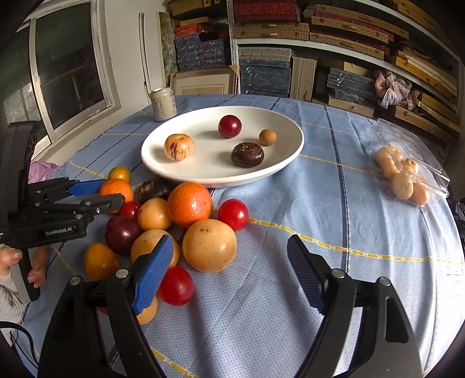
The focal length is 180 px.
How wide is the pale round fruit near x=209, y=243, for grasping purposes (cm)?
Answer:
4.3 centimeters
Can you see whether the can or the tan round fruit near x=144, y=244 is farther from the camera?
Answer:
the can
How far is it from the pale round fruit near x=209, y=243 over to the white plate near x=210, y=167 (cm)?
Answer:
14.1 centimeters
